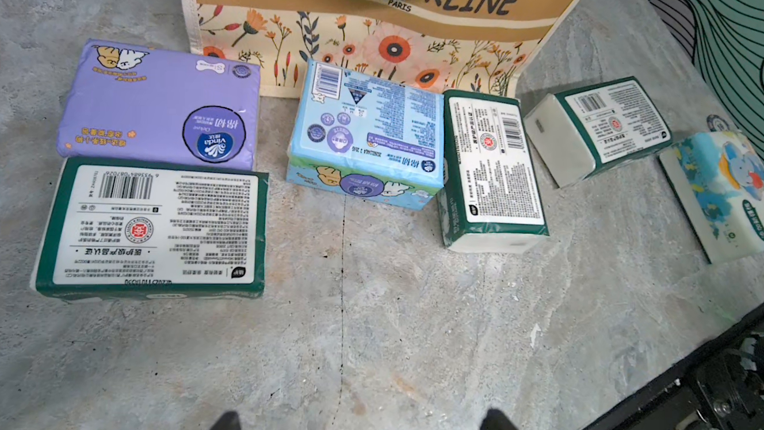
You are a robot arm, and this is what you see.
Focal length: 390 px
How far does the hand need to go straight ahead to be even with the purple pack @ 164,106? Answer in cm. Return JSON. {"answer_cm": 23.3}
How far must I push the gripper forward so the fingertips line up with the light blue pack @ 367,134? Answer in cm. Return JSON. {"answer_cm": 25.7}
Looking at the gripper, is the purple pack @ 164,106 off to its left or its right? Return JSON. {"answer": "left"}
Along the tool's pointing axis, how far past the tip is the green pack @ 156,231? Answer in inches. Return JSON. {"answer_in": 6.5}
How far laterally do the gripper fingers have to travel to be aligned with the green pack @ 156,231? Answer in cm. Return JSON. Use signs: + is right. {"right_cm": -13.9}
